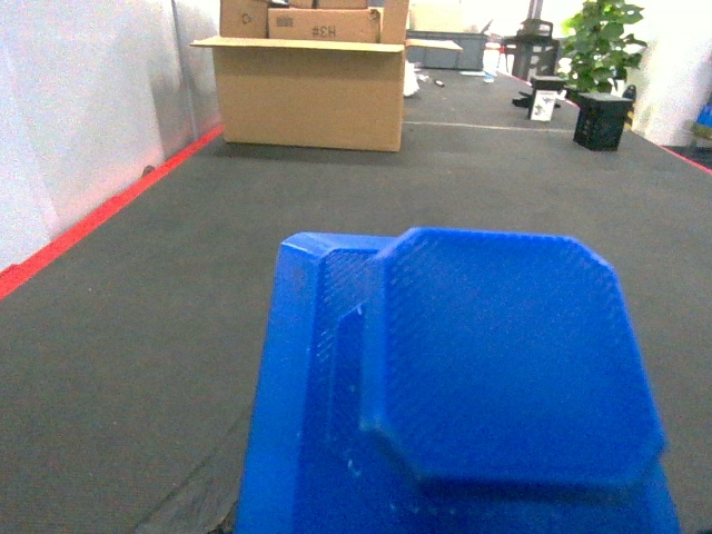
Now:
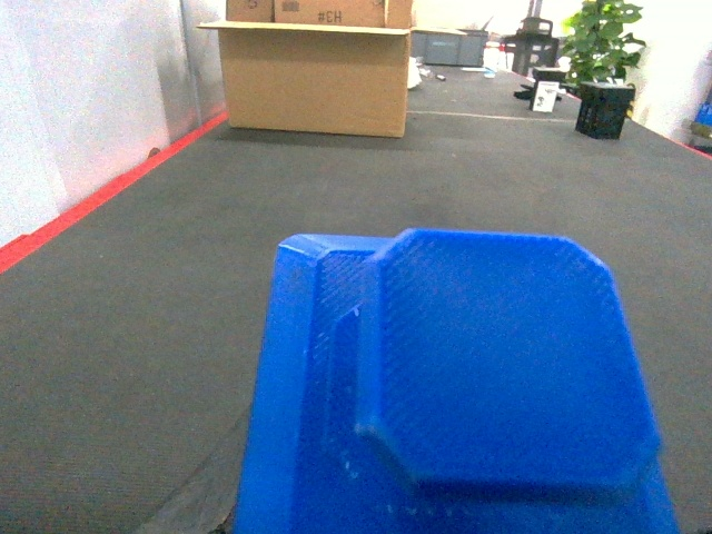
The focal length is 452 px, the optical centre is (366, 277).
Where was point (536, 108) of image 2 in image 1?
[534, 117]
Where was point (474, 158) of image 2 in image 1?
[470, 173]
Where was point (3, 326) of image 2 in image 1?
out of view
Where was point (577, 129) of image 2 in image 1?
[575, 140]
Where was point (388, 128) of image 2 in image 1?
[384, 142]
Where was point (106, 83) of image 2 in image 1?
[99, 105]
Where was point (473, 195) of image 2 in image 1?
[468, 215]
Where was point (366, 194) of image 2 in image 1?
[360, 215]
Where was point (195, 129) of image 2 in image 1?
[189, 145]
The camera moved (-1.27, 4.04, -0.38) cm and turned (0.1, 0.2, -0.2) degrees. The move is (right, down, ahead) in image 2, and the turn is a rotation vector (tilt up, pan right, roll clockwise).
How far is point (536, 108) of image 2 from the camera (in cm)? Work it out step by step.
In image 1: (534, 117)
Lens distortion: small
With the camera's turn undone = (534, 117) rotated by (-0.1, -0.2, 0.2) degrees = (533, 119)
Parallax in y = 119 - 108 = 11 px
Pixels from centre = 119 - 277 = -158 px
Depth = (focal length · move down - pixels from centre · move ahead) / parallax = (452 · 4.04 - (-158) · (-0.38)) / 11 = (1826.08 - 60.04) / 11 = 1766.04 / 11 = 160.5 cm
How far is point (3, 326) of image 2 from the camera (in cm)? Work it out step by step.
In image 1: out of view, so can't triangulate
Estimated depth ≈ 45.4 cm
